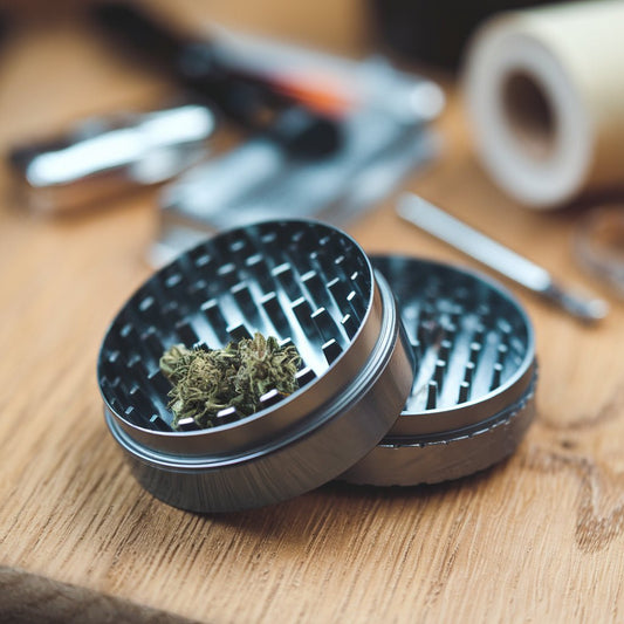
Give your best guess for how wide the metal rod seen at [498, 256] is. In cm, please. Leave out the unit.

0.6

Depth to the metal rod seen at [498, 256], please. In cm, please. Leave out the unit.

33.0

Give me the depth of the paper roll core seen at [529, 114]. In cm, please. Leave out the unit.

35.8

